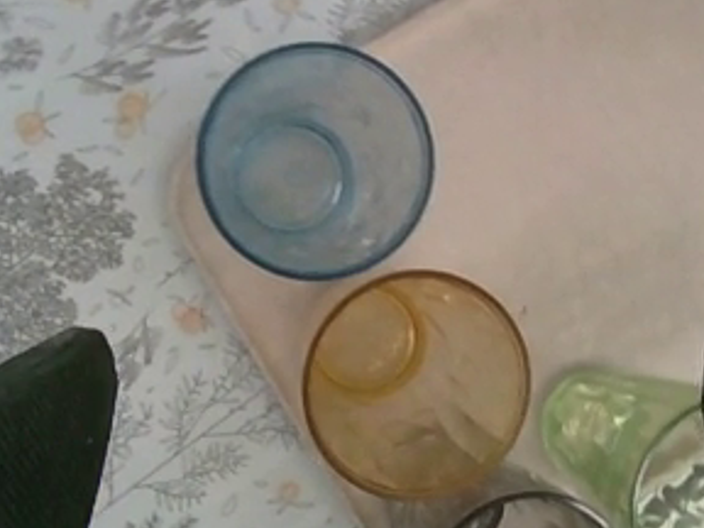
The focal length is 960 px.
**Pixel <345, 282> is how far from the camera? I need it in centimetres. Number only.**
47.5

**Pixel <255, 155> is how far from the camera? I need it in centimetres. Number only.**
37.8

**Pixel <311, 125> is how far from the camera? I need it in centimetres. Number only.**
38.7

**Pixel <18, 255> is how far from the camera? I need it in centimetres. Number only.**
46.0

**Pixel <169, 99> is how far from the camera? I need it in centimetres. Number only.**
46.5

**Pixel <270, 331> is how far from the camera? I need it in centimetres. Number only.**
47.3

